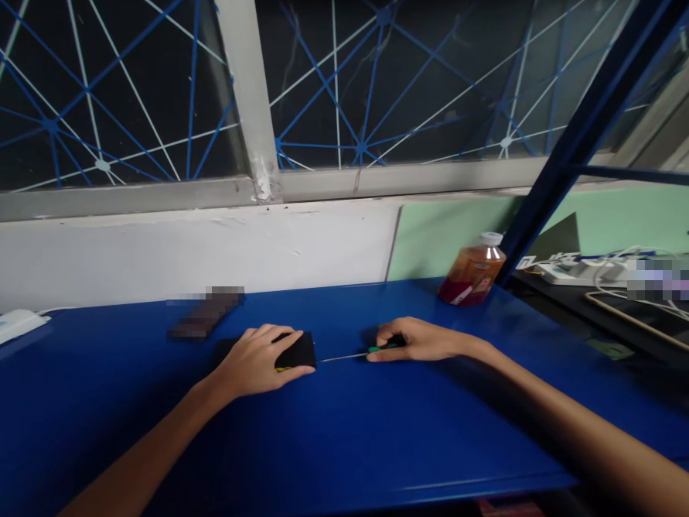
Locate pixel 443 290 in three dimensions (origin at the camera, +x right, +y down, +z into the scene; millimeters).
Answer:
(184, 82, 505)

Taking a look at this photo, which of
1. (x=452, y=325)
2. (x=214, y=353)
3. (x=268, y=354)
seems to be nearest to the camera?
(x=268, y=354)

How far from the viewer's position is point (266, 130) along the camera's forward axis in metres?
0.381

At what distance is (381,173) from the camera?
0.530m

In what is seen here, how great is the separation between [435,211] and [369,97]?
0.291m

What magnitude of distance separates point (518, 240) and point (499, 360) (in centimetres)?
36.0

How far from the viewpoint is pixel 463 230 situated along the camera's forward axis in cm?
53.9

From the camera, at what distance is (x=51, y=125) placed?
0.987ft

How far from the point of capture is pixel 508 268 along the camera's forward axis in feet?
1.992

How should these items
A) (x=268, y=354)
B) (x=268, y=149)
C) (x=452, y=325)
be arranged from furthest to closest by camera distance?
(x=452, y=325), (x=268, y=149), (x=268, y=354)

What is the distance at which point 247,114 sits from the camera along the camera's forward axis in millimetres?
361

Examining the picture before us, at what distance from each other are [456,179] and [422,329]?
43.9 cm

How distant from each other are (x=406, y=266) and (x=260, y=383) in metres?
0.425

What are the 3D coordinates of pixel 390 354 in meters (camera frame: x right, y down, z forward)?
(0.056, 0.166, 0.324)

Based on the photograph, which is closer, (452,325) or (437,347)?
(437,347)

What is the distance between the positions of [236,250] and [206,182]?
178 millimetres

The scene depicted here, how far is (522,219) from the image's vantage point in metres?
0.519

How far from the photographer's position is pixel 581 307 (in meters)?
0.544

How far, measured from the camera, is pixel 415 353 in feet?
1.020

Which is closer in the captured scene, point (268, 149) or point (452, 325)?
point (268, 149)

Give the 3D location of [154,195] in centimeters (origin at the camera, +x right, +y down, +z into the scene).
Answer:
(-36.7, -15.9, 40.1)

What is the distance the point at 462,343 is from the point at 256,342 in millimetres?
256

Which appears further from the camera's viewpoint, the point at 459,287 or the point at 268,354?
the point at 459,287
